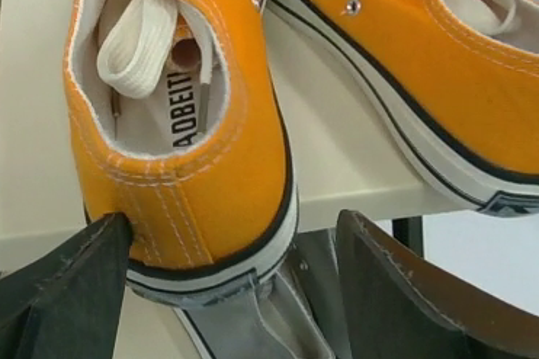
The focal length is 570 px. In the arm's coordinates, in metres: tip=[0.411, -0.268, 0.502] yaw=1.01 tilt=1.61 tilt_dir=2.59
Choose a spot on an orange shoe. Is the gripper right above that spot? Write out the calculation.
Orange shoe: pixel (499, 93)
Where the gripper would land: (230, 226)
Offset right in the picture ≈ 0.086 m
Offset up in the picture ≈ 0.053 m
Picture right, in the arm's axes = (cos(yaw), sin(yaw)) = (cos(1.01), sin(1.01)) = (0.532, 0.847)
Picture up, in the arm's axes = (-sin(yaw), cos(yaw)) = (-0.847, 0.532)
Move = offset right · picture right + offset up · picture up = 0.086 · (0.532, 0.847) + 0.053 · (-0.847, 0.532) = (0.001, 0.101) m
Goal = tip + move = (0.411, -0.268) + (0.001, 0.101) = (0.412, -0.167) m
Length of the move = √(0.001² + 0.101²) = 0.101 m
Lined up (within 0.02 m)? 0.101 ≥ 0.02, so no
